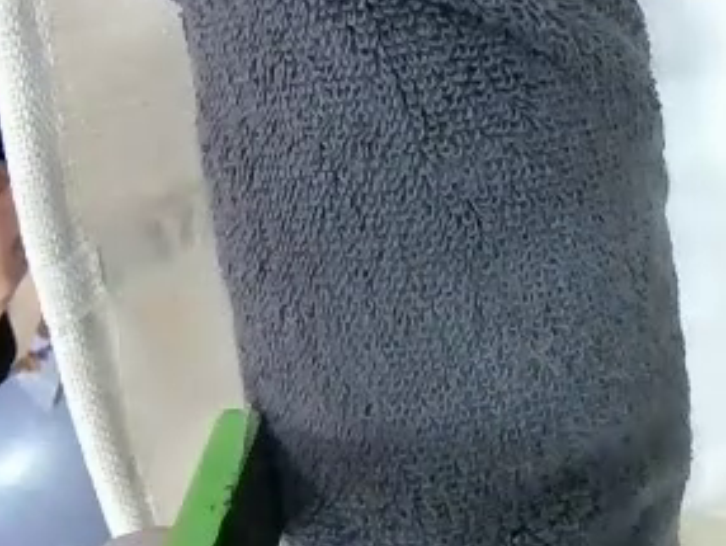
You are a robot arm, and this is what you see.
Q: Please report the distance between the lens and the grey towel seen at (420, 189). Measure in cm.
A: 11.6 centimetres.
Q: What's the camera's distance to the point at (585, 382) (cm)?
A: 12.4 centimetres.
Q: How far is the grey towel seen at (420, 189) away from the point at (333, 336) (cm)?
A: 2.4 centimetres.
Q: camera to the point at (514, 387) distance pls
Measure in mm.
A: 123 millimetres.
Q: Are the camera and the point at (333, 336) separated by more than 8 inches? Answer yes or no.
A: No.
